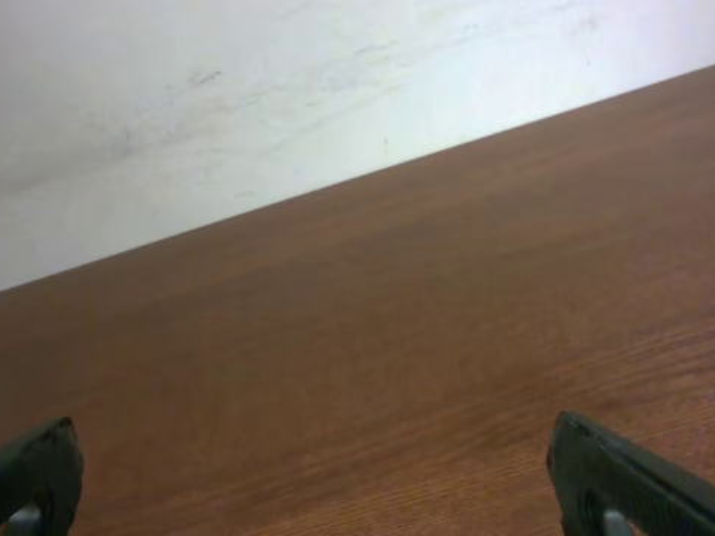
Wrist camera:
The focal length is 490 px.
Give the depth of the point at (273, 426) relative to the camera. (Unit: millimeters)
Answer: It's roughly 322 mm from the lens.
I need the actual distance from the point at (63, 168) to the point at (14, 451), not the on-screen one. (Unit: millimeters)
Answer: roughly 588 mm
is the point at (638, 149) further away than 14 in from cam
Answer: yep
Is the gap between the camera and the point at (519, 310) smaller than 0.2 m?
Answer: nope
